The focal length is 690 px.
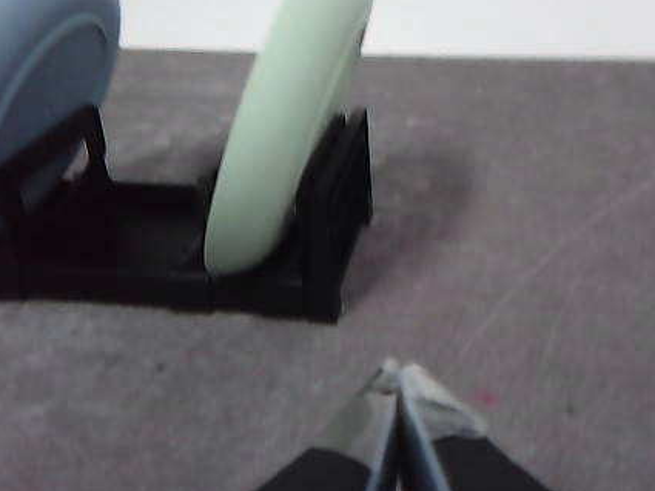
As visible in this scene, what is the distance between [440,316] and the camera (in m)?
0.370

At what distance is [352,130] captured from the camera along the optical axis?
0.396 m

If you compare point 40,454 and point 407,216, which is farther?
point 407,216

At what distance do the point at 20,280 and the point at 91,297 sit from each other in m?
0.039

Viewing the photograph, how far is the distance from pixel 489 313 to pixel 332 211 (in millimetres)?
101

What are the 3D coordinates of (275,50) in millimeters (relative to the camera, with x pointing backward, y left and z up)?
(-282, 21, 78)

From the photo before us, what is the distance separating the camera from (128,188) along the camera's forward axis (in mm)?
486

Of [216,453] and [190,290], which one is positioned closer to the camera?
[216,453]

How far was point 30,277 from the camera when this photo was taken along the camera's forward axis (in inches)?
15.97

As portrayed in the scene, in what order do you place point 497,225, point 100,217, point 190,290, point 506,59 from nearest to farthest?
1. point 190,290
2. point 497,225
3. point 100,217
4. point 506,59

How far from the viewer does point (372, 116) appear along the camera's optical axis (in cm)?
61.6

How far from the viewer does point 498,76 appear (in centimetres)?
69.0

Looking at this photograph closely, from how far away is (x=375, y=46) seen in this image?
2.545 feet

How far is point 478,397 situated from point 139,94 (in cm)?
50.5

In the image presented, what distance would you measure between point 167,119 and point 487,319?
0.389 meters

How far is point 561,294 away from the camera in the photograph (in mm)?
376

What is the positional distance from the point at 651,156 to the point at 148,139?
0.408 m

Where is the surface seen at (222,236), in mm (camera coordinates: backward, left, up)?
(-319, 47, 4)

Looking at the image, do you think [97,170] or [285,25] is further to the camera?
[97,170]

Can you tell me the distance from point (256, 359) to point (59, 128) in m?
0.193

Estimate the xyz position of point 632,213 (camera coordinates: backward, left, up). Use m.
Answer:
(-0.442, -0.201, 0.022)

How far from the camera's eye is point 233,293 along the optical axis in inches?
14.96

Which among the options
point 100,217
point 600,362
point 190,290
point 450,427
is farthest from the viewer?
point 100,217
